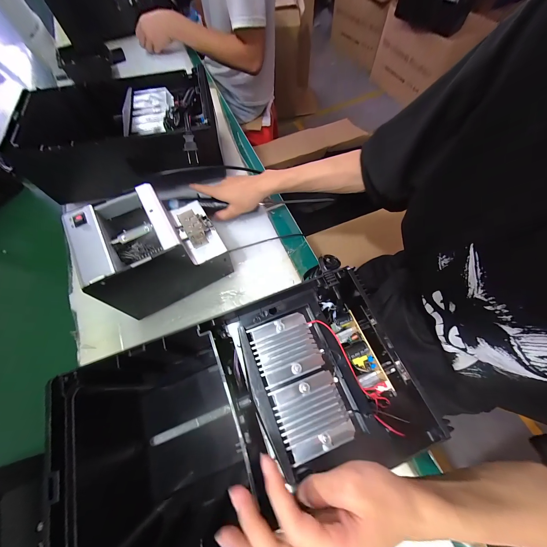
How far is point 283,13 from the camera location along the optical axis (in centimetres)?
115.7

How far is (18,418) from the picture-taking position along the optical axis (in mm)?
509

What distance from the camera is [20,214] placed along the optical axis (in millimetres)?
546

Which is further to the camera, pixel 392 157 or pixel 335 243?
pixel 335 243

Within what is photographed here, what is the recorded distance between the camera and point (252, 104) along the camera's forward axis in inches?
40.11

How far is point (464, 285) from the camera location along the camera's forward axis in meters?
0.270

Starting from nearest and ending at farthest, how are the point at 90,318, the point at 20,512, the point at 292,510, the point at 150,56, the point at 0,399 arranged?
the point at 292,510 < the point at 20,512 < the point at 90,318 < the point at 0,399 < the point at 150,56

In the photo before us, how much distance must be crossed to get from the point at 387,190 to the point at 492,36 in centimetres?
17.5

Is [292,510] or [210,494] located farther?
[210,494]

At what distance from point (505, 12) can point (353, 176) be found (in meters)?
2.287

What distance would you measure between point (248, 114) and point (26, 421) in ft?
4.113

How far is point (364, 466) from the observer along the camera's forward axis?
191mm

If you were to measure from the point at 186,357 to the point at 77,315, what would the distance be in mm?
224

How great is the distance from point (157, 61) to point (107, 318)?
0.872 metres

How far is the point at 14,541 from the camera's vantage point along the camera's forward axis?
25.7 cm

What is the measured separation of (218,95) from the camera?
0.662 metres

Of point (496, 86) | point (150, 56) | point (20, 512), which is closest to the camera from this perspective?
point (496, 86)

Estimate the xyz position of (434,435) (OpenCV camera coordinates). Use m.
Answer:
(0.151, 0.152, 0.218)

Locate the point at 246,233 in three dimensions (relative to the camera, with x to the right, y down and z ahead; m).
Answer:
(-0.053, -0.081, 0.470)

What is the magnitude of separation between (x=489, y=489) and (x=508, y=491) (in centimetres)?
2.0

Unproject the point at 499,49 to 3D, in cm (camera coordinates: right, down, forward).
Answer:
(17.8, -17.6, 18.4)

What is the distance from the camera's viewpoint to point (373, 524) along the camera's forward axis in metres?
0.164

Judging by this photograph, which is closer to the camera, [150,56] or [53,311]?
[53,311]
